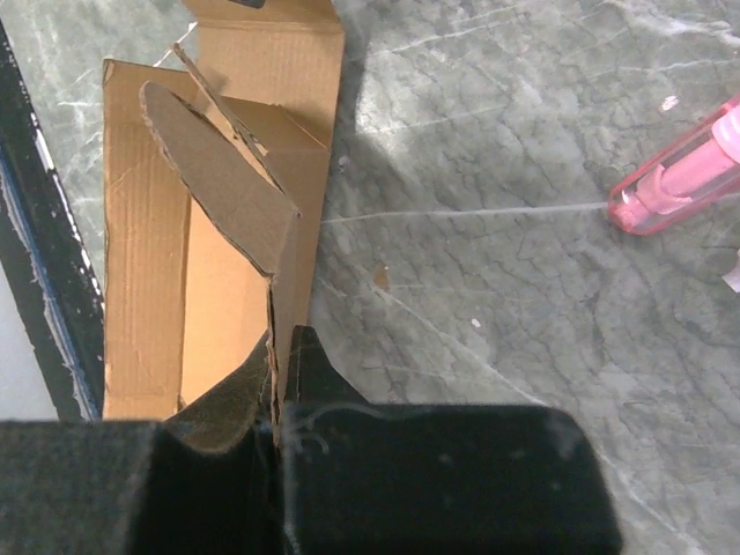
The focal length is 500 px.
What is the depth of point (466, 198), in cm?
21.6
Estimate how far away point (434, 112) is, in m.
0.218
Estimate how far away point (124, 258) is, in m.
0.270
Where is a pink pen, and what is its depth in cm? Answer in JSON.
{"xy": [738, 145], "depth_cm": 15.5}
